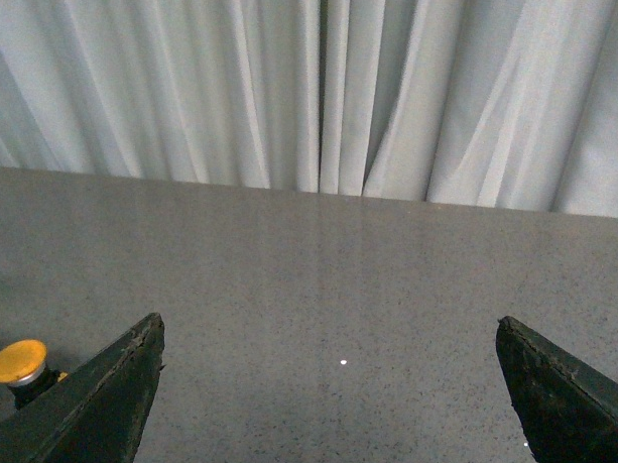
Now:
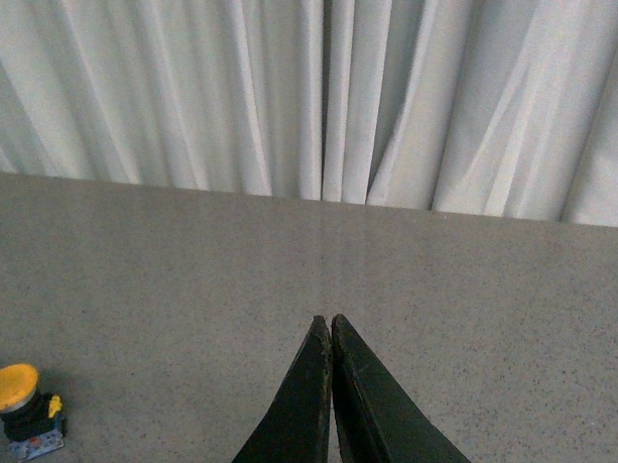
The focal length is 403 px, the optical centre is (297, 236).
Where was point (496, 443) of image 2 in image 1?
[484, 416]
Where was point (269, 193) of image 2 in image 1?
[267, 186]
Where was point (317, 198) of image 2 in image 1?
[314, 190]
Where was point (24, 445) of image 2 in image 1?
hidden
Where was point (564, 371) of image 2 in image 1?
hidden
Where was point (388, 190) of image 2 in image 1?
[383, 182]
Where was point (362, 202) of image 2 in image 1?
[358, 194]
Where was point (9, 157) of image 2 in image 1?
[11, 152]
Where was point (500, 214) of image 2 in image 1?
[492, 205]
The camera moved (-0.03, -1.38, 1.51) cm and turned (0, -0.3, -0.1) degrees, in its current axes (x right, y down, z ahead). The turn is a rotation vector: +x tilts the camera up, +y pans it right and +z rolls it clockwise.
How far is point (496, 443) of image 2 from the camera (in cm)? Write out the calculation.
Same point in image 1: (484, 416)
Lens distortion: small
Without the rotation = (484, 416) rotated by (0, 0.3, 0.1) degrees = (486, 417)
Parallax in y = 417 - 443 = -26 px
Pixels from centre = 417 - 236 = 181 px
Depth = (focal length * move down - pixels from centre * move ahead) / parallax = (403 * (-1.38) - 181 * 1.51) / (-26) = (-556.14 - 273.31) / (-26) = -829.45 / (-26) = 31.9 cm
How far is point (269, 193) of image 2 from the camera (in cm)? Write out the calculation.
Same point in image 1: (267, 186)
Lens distortion: small
Without the rotation = (267, 186) rotated by (0, 0.3, 0.1) degrees = (269, 186)
Parallax in y = 186 - 193 = -7 px, too small to triangulate
Estimated depth ~ 69.1 cm
